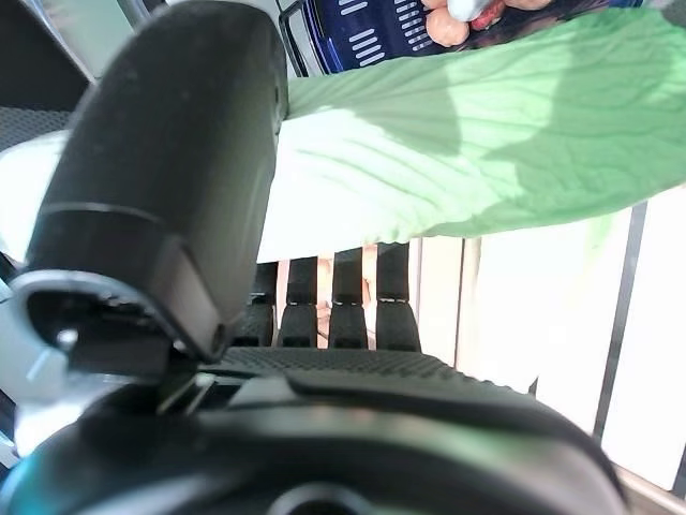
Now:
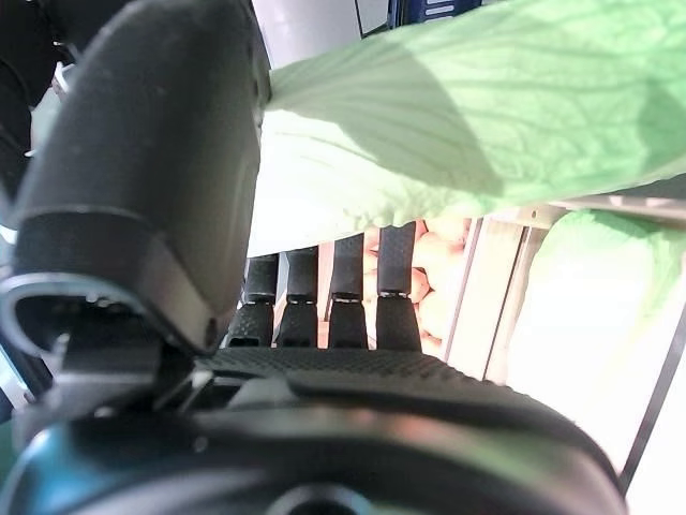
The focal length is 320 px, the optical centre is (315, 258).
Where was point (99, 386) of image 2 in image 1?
moved
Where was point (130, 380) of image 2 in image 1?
moved
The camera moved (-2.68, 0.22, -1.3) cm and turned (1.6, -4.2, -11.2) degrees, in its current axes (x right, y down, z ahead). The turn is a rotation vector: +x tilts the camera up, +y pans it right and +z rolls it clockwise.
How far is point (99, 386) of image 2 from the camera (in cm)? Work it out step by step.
Match in image 1: it moved, so can't triangulate
Estimated depth ≈ 5.2 cm
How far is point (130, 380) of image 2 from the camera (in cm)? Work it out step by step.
Match in image 1: it moved, so can't triangulate
Estimated depth ≈ 5.3 cm
